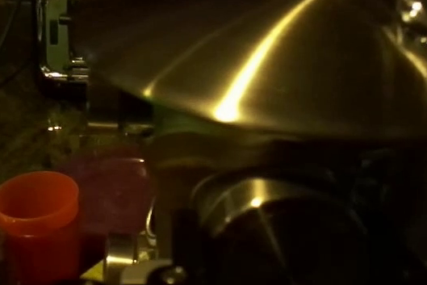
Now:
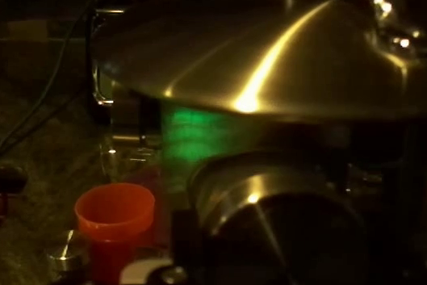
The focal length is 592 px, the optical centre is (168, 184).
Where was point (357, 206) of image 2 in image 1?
moved
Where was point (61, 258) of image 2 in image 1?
out of view
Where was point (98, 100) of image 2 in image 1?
[45, 72]
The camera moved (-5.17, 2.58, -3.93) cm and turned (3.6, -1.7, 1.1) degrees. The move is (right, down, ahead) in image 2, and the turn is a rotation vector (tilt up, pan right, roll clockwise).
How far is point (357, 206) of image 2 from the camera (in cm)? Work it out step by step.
Same point in image 1: it moved, so can't triangulate
Estimated depth ~ 16.2 cm
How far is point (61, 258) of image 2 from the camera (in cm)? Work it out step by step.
Same point in image 1: out of view, so can't triangulate
Estimated depth ~ 52.6 cm
